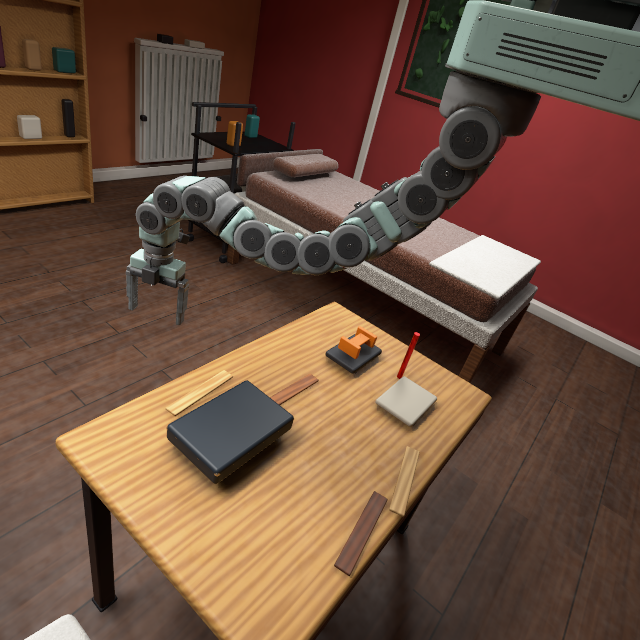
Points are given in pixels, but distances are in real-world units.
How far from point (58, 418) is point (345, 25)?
4.127 m

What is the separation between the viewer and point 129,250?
3344 mm

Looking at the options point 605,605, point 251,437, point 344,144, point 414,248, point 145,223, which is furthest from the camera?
point 344,144

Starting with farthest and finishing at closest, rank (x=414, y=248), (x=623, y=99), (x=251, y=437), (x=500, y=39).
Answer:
1. (x=414, y=248)
2. (x=251, y=437)
3. (x=500, y=39)
4. (x=623, y=99)

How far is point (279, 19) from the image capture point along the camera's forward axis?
4.648m

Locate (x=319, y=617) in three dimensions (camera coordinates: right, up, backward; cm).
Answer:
(-0.1, -55.8, -85.3)

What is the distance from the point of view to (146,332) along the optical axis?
262.6 cm

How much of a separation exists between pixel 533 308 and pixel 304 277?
6.589 feet

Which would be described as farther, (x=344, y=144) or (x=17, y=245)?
(x=344, y=144)

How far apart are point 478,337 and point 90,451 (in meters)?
1.958

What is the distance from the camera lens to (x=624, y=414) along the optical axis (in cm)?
300.5

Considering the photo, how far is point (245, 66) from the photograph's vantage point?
4959 mm

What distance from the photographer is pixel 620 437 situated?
109.92 inches

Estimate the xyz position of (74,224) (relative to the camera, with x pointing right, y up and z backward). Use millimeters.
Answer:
(-1879, 731, -3483)

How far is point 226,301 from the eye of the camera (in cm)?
307.1

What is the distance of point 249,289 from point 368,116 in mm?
2295

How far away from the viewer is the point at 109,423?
1.107m

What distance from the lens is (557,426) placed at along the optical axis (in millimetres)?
2745

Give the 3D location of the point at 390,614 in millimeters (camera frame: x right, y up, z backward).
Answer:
(254, -1061, -1640)

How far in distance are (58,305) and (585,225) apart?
12.400 feet

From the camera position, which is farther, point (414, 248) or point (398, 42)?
point (398, 42)

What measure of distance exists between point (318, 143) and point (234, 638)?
472.0 cm

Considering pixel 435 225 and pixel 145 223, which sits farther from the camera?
pixel 435 225
